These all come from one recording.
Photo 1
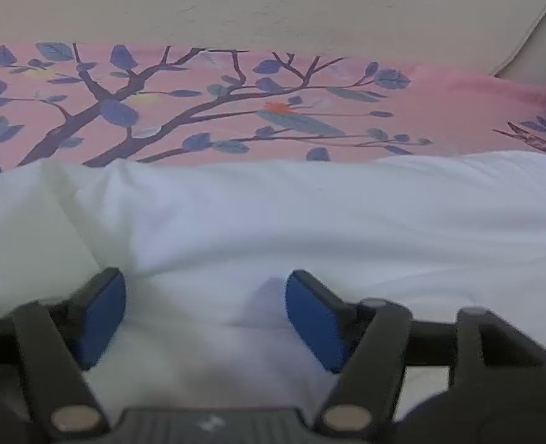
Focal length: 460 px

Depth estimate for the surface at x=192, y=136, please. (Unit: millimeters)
311 millimeters
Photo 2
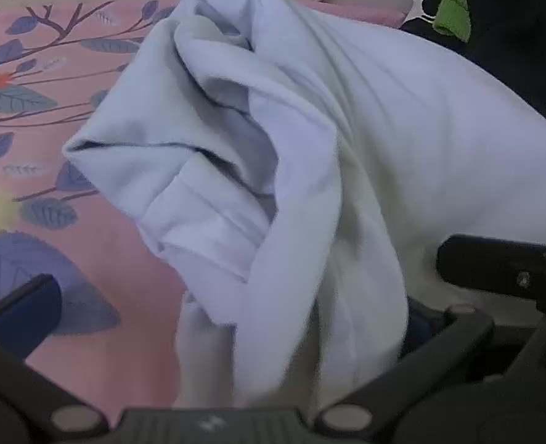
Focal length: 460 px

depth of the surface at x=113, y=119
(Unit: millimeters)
118 millimeters
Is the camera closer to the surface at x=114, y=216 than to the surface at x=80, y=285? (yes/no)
no
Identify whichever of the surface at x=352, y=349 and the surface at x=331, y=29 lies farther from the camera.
the surface at x=331, y=29
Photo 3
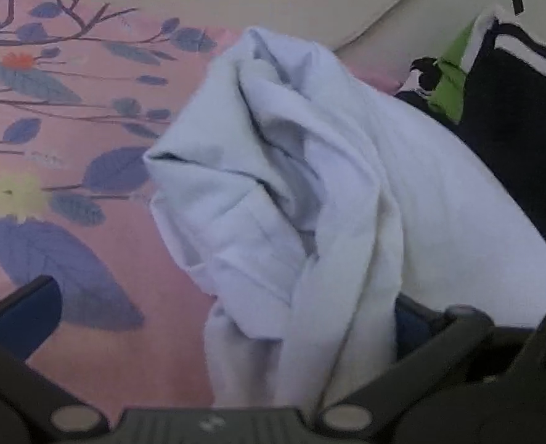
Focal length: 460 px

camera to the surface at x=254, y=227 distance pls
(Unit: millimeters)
144 millimeters
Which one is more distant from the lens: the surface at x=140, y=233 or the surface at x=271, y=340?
the surface at x=140, y=233
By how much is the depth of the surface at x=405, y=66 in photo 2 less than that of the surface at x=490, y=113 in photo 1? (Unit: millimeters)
299 millimeters
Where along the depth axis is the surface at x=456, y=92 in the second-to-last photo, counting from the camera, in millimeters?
180 millimeters
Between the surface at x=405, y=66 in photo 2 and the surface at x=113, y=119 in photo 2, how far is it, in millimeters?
125 millimeters
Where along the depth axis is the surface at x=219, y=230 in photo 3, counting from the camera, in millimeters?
143 millimeters
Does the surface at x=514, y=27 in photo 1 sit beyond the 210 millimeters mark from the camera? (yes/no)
yes
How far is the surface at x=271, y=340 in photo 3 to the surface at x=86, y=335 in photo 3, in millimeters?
63 millimeters
